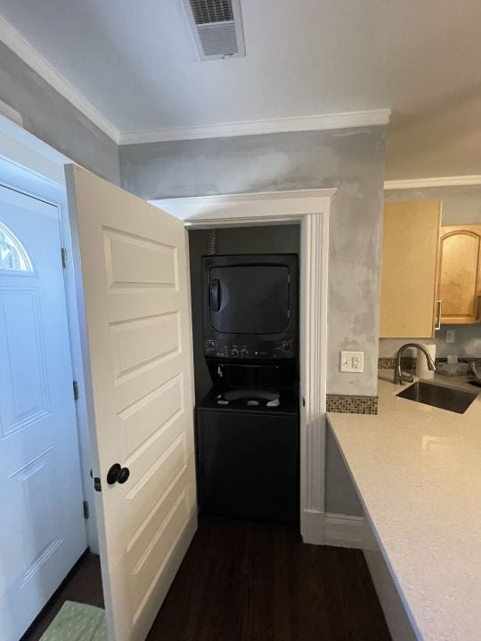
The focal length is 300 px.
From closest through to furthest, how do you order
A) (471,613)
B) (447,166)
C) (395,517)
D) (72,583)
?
(471,613), (395,517), (72,583), (447,166)

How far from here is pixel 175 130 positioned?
5.27ft

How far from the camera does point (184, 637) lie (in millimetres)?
1324

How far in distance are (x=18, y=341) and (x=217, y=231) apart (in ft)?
5.64

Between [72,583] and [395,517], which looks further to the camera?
[72,583]

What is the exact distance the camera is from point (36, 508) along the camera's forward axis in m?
1.40

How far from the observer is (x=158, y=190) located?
66.4 inches

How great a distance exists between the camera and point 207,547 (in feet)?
5.92

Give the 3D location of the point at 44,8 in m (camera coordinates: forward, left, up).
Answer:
(0.91, 0.60, 0.95)

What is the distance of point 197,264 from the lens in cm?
268

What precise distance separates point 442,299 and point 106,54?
7.96ft

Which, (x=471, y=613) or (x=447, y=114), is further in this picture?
(x=447, y=114)

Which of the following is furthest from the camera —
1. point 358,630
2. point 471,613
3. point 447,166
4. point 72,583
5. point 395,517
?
point 447,166

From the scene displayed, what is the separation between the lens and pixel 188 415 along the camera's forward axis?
1.79 metres

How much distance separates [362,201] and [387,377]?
4.60 ft

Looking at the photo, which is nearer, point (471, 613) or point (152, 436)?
point (471, 613)

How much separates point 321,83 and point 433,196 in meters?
1.70

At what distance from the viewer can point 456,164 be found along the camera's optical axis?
2.09m

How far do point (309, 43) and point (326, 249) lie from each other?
82 cm

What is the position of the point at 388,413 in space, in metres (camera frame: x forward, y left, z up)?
(1.66, -0.83, -0.52)

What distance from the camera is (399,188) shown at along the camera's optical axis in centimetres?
244

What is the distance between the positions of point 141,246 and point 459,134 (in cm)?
186

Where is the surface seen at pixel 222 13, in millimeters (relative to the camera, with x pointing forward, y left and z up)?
(911, 56, 941)
